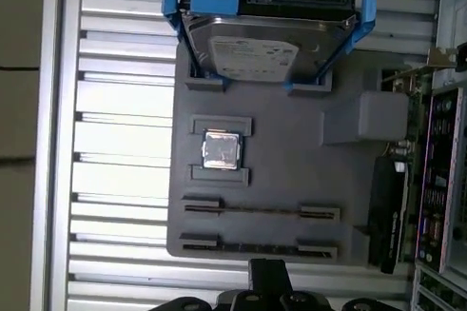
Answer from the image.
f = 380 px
Question: farther from camera: the small square silver processor chip or the hard drive?
1) the small square silver processor chip
2) the hard drive
Answer: 1

Question: Not the length, the width: how wide is the small square silver processor chip?
1) 35 millimetres
2) 21 millimetres
Answer: 1

